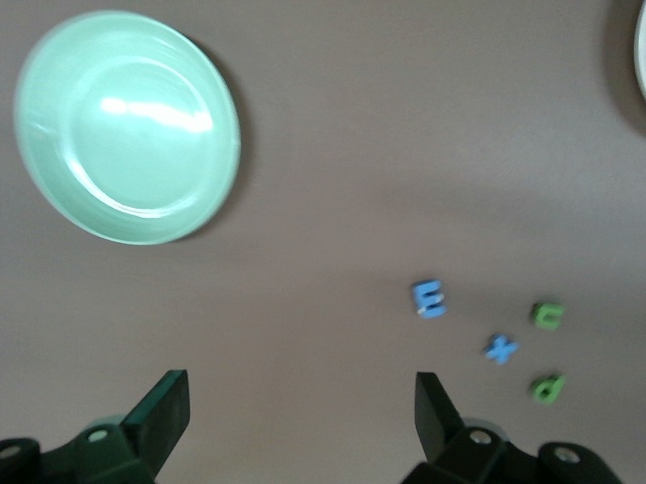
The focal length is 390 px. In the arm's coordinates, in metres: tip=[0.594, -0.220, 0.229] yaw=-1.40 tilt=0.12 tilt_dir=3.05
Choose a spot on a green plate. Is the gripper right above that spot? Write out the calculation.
Green plate: pixel (126, 120)
Going straight down, the gripper lands at: (322, 261)
Error right in the picture ~ -0.180 m
Error up in the picture ~ 0.141 m
Picture right, in the arm's axes = (cos(yaw), sin(yaw)) = (cos(-1.40), sin(-1.40)) = (0.170, -0.985)
Picture up, in the arm's axes = (-sin(yaw), cos(yaw)) = (0.985, 0.170)
Move = error right * picture right + error up * picture up = -0.180 * (0.170, -0.985) + 0.141 * (0.985, 0.170) = (0.108, 0.201) m
Goal = tip + move = (0.594, -0.220) + (0.108, 0.201) = (0.702, -0.019) m
Length of the move = sqrt(0.108**2 + 0.201**2) = 0.228 m
Lined up (within 0.02 m)? 0.228 >= 0.02, so no
